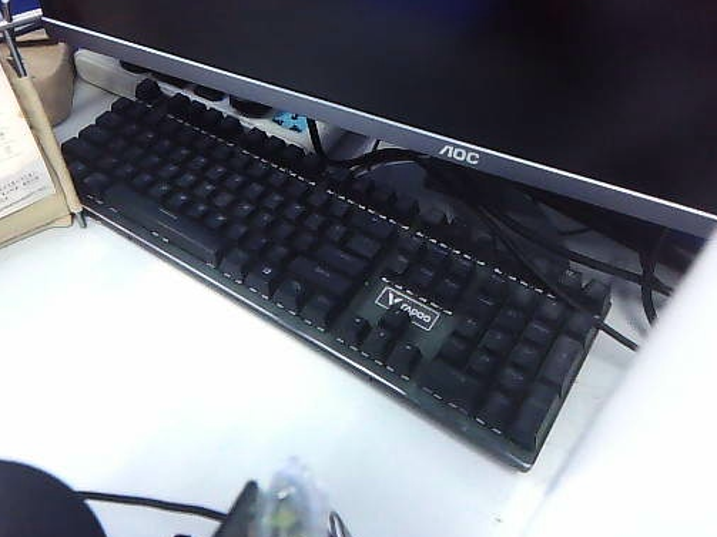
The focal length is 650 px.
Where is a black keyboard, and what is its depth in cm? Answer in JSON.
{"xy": [332, 252], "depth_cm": 46.2}
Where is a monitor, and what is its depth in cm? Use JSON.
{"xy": [569, 46], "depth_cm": 33.3}
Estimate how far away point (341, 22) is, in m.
0.38
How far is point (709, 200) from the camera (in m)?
0.35
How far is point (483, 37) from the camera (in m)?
0.35
